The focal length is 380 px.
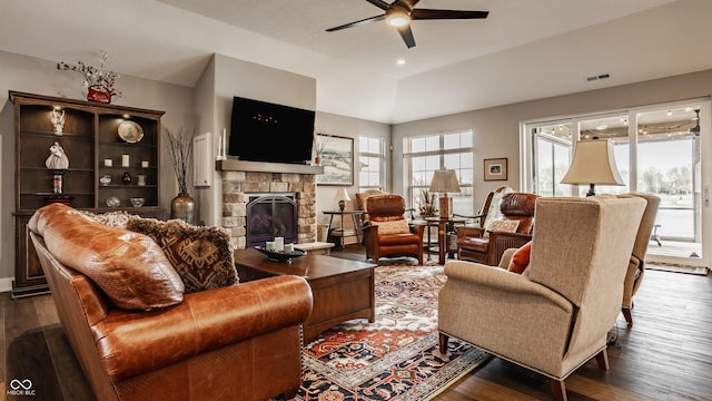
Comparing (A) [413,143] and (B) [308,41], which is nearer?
(B) [308,41]

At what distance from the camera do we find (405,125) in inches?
331

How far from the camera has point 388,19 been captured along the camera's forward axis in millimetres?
3475

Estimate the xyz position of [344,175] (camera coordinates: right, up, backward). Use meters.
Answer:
(-0.24, 0.51, -7.67)

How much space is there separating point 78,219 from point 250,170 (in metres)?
3.76

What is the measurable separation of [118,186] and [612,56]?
671 cm

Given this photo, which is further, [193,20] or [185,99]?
[185,99]

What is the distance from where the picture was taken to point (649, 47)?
15.7 feet

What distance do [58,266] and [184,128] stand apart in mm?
4448

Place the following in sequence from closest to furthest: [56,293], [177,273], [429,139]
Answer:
[177,273], [56,293], [429,139]

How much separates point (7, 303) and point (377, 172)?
6.37m

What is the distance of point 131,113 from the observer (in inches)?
188

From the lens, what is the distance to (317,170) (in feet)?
20.2

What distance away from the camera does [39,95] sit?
13.6ft

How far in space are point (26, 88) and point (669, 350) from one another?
6.56m

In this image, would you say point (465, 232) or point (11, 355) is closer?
point (11, 355)

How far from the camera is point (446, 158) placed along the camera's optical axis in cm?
782

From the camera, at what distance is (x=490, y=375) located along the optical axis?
2184mm

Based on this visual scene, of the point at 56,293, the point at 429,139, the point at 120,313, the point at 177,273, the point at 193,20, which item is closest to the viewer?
the point at 120,313

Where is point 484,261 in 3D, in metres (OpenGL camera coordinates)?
(1.57, -0.74, -4.65)

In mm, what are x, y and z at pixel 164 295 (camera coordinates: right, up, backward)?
(-694, -344, -1373)

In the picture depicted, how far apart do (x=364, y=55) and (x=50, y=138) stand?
167 inches

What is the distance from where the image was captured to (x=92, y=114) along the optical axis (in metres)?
4.64
